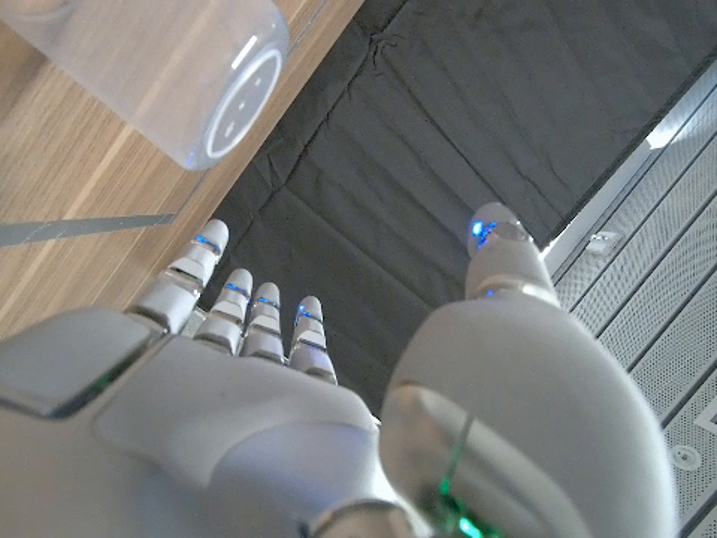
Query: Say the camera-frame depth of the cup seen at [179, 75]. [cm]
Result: 11.1 centimeters
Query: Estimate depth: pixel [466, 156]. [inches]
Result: 38.8 inches
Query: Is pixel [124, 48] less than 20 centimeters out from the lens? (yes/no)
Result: Yes
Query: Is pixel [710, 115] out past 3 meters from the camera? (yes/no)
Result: No
